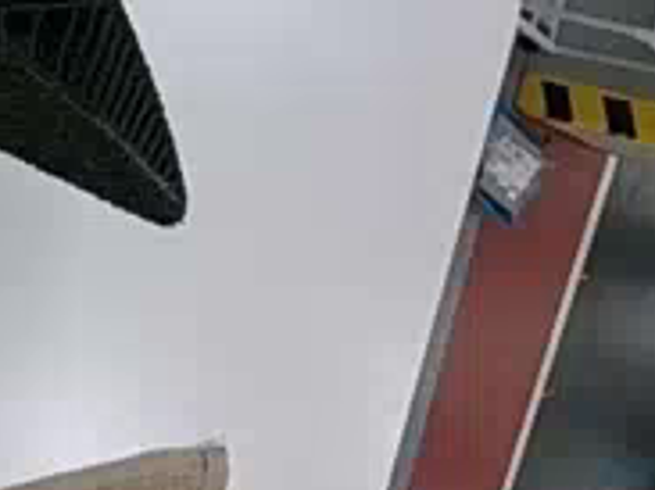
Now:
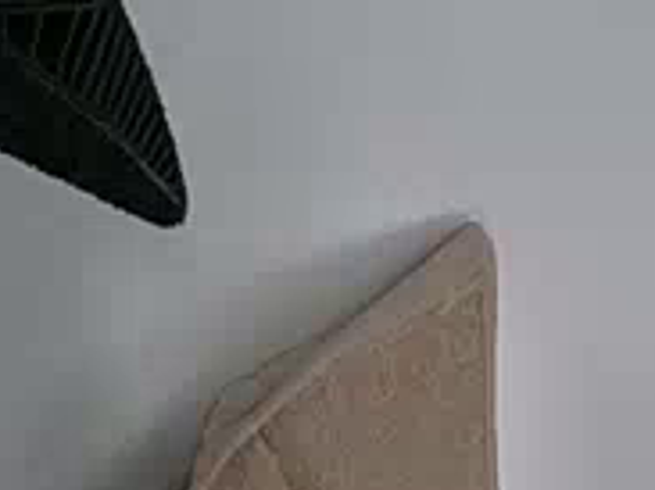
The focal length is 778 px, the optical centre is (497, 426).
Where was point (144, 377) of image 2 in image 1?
out of view
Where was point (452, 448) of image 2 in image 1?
out of view
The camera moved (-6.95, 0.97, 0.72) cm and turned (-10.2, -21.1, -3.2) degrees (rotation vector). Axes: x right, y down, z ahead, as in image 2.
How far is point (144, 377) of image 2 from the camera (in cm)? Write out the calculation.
Match in image 1: out of view, so can't triangulate
Estimated depth ≈ 28.0 cm
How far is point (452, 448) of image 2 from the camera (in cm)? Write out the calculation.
Match in image 1: out of view, so can't triangulate
Estimated depth ≈ 40.4 cm
